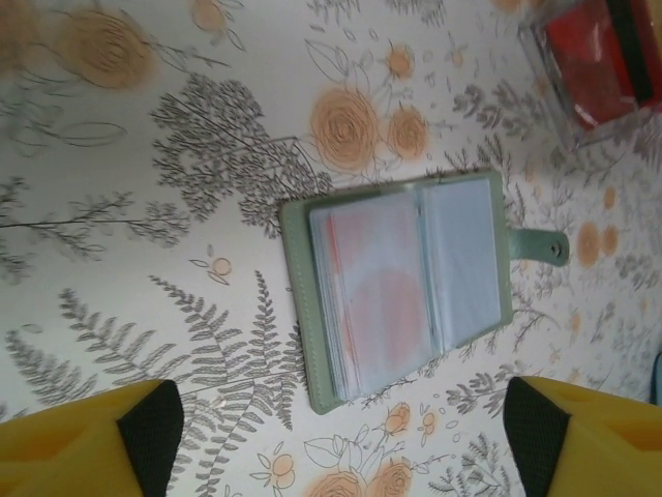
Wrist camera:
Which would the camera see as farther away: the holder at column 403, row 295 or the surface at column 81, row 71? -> My answer is the holder at column 403, row 295.
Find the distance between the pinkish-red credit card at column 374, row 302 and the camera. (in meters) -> It's roughly 0.203 meters from the lens.
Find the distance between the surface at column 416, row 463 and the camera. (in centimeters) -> Maybe 24.0 centimeters.
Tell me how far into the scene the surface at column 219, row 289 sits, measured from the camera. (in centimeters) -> 17.0 centimeters.
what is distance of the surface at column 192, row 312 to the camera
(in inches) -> Estimated at 6.5 inches.
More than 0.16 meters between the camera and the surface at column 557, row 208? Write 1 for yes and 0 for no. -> 1
